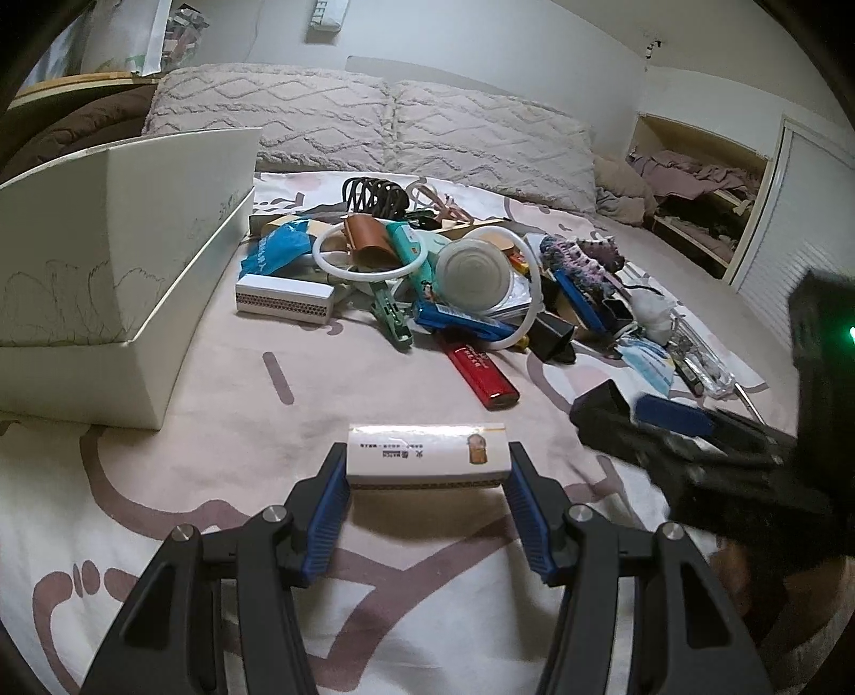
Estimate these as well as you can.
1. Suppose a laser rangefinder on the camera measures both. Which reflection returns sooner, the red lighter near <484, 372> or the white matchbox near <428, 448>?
The white matchbox.
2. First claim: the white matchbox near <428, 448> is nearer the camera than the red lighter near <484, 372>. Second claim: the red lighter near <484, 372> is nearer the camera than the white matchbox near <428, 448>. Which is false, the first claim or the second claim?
The second claim.
